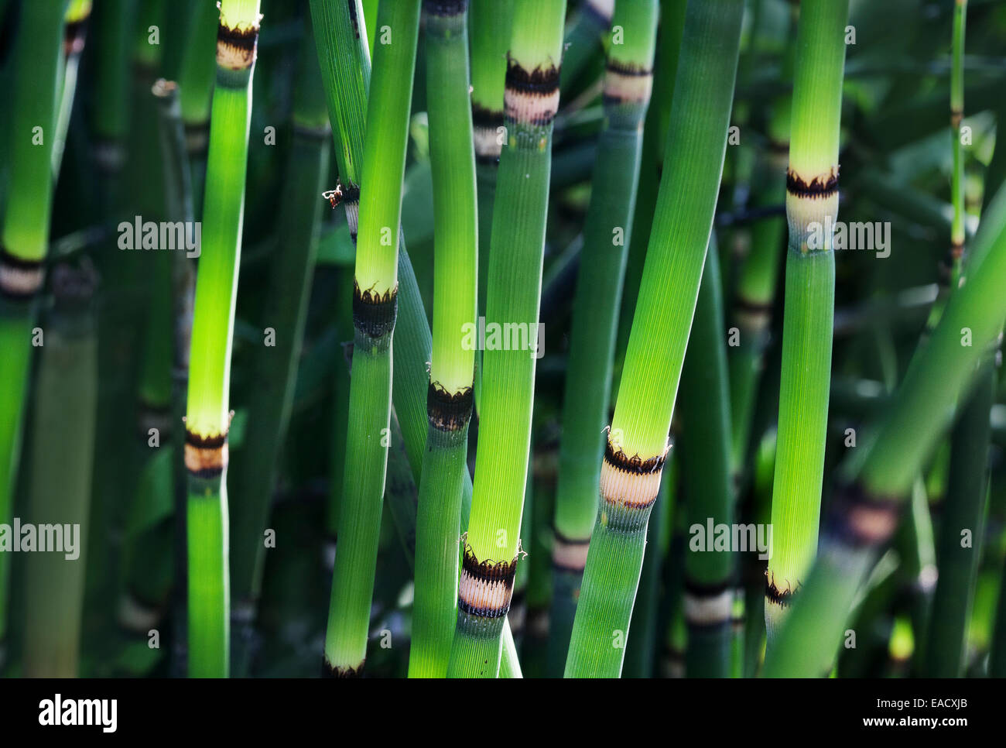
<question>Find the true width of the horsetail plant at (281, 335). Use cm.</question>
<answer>0.9cm</answer>
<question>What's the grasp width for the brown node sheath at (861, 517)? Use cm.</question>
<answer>1.0cm</answer>
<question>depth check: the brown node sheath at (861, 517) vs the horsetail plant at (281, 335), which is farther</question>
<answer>the horsetail plant</answer>
